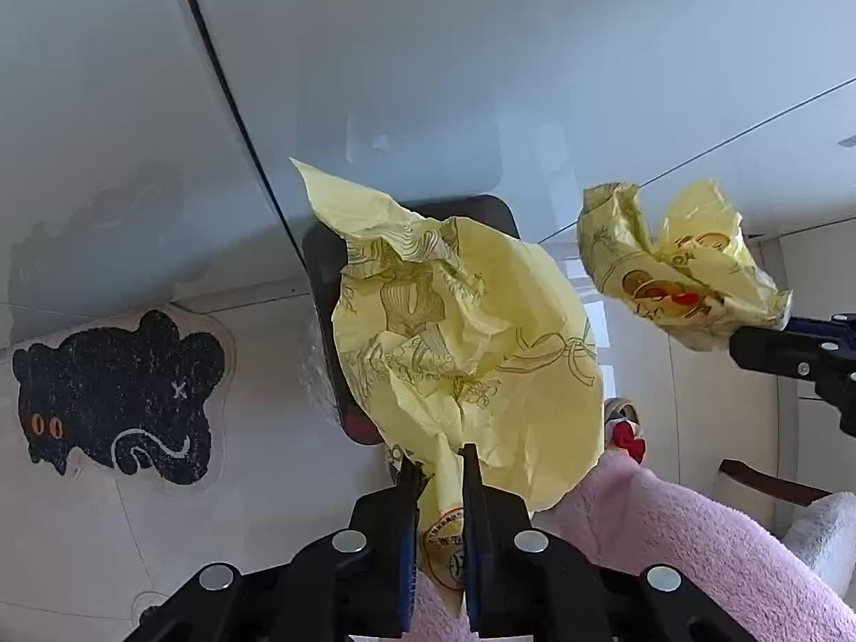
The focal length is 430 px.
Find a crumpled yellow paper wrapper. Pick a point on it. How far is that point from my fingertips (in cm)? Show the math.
Where the fingertips would meet: at (440, 463), depth ≈ 13.1 cm
Crumpled yellow paper wrapper: at (469, 348), depth ≈ 11.7 cm
Forward = object depth - fingertip depth = 11.7 - 13.1 = -1.4 cm
Right of the fingertips ≈ 0.8 cm
Down from the fingertips ≈ -3.5 cm
Straight-line distance = √(forward² + right² + down²) = √((-1.4)² + 0.8² + (-3.5)²) = 3.9 cm
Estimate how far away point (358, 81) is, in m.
0.17
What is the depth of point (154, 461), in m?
0.64
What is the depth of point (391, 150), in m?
0.27
